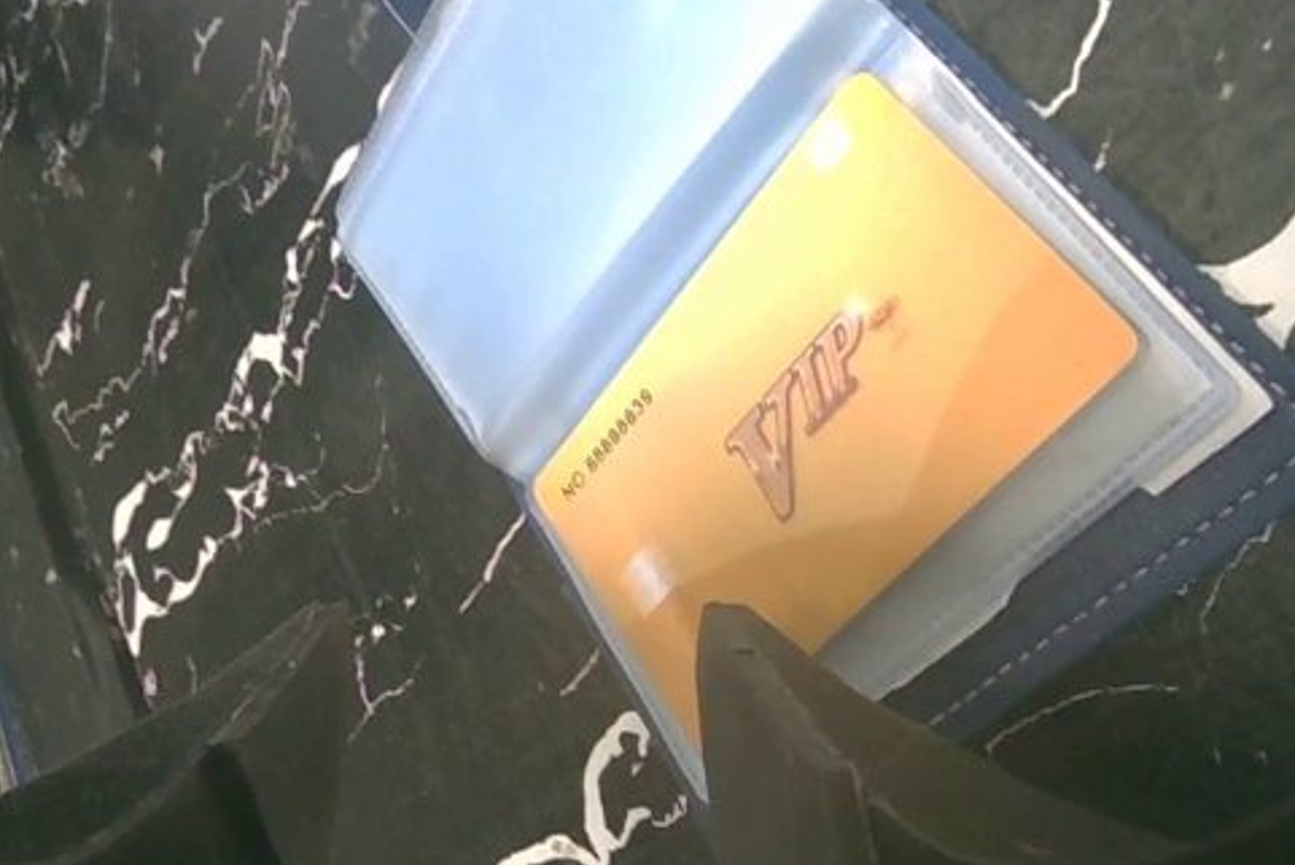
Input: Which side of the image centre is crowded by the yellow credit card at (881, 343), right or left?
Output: right
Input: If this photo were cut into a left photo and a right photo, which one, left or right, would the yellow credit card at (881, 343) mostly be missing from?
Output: left
